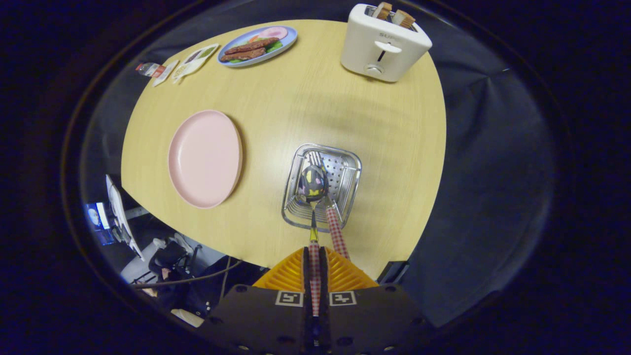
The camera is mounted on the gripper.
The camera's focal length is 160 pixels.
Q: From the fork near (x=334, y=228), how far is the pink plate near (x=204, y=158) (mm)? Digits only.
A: 295
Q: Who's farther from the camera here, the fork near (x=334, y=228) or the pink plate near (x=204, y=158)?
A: pink plate
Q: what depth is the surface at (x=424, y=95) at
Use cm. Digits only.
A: 24.2
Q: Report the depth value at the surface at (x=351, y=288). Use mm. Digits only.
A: 73
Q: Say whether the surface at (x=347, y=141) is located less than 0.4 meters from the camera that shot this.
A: Yes.
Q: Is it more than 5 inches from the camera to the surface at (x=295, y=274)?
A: No.
